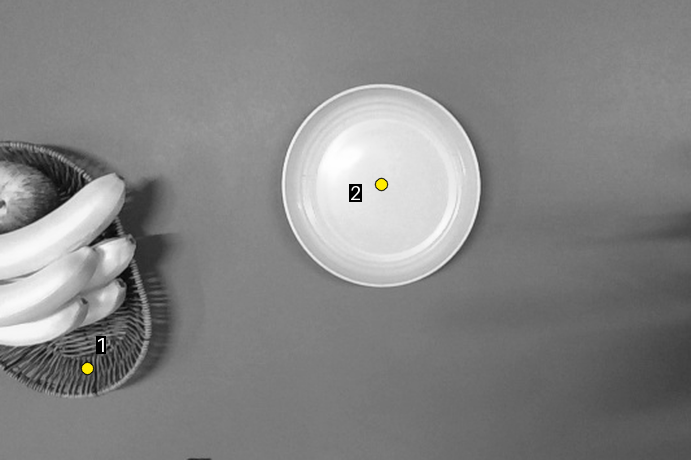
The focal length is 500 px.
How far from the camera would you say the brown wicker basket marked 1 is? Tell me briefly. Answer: Roughly 22.7 inches from the viewpoint.
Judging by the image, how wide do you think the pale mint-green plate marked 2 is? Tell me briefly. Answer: My estimate is 7.8 inches.
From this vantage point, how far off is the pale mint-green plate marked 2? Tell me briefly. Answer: Estimated at 20.4 inches.
